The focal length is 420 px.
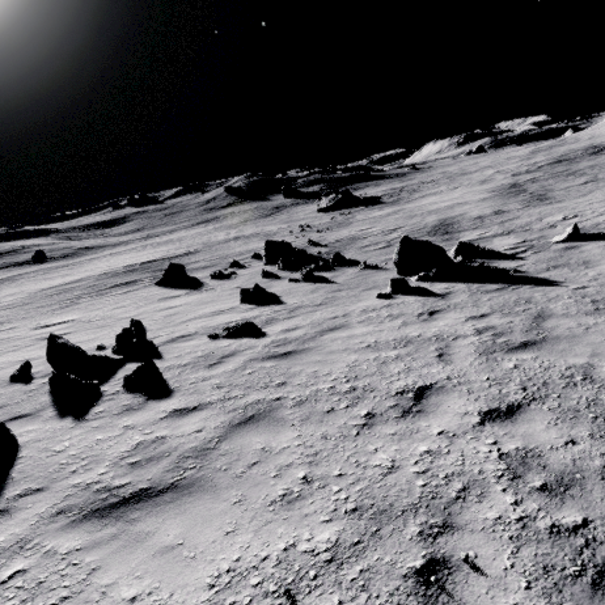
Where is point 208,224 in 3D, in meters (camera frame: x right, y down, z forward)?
(-15.55, -13.19, 70.23)

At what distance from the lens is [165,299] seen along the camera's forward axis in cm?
1821

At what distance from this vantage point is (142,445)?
524 cm

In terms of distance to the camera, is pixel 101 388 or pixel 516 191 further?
pixel 516 191

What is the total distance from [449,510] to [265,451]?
6.69 ft

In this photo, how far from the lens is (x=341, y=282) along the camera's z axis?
49.1 feet

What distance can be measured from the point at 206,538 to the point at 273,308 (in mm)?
9350

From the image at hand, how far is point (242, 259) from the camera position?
2664cm

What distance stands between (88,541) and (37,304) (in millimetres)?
24888

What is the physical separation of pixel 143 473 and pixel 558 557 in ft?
12.6

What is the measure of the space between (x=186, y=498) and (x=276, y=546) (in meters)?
1.19

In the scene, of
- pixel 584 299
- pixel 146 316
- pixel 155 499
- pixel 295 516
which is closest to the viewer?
pixel 295 516

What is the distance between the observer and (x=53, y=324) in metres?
17.3

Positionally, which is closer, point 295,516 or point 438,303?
point 295,516

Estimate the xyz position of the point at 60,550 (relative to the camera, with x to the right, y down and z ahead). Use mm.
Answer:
(-1976, 2027, 3627)

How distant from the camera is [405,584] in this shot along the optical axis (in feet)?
9.07

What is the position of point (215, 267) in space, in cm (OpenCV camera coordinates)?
(-525, -217, 2562)

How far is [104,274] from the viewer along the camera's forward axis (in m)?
33.1

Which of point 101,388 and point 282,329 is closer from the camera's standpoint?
point 101,388

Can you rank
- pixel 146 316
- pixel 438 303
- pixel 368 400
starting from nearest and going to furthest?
pixel 368 400, pixel 438 303, pixel 146 316

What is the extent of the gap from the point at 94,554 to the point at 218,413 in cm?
242

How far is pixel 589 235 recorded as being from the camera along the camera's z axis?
576 inches

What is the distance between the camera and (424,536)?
3.13 metres
